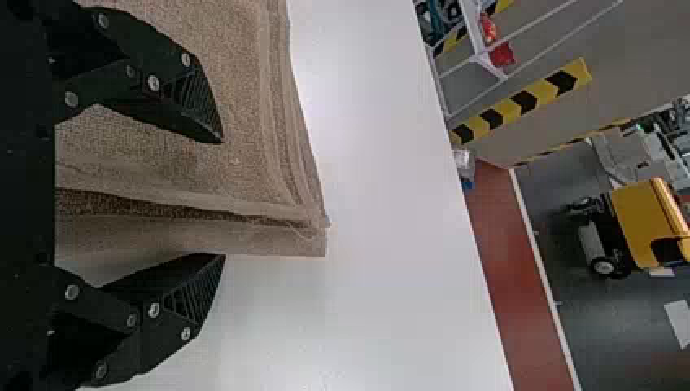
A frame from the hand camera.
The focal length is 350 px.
Which is more close to camera, point (545, 289) or point (638, 311)? Return JSON.
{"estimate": "point (545, 289)"}
How far does the camera sit from point (301, 173) in metres? Return JSON.
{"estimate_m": 0.25}
How much depth separates point (332, 44) from point (453, 126) in metres? Return JSON.
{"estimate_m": 1.82}
What's the range from the camera to point (619, 137) in metres? Return JSON.
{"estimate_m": 5.31}
From where this photo was taken, how far away is point (519, 347) in metres? Return JSON.
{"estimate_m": 2.00}
